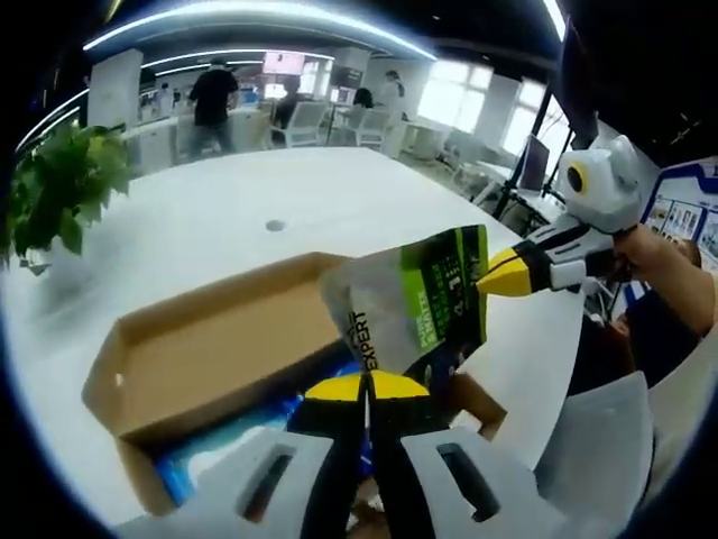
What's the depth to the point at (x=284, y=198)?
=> approximately 53.5 cm
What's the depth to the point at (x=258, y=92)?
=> approximately 232.0 cm
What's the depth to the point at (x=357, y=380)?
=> approximately 9.5 cm
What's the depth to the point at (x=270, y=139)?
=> approximately 220.7 cm
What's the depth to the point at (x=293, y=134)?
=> approximately 215.9 cm
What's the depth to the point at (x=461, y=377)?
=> approximately 18.4 cm
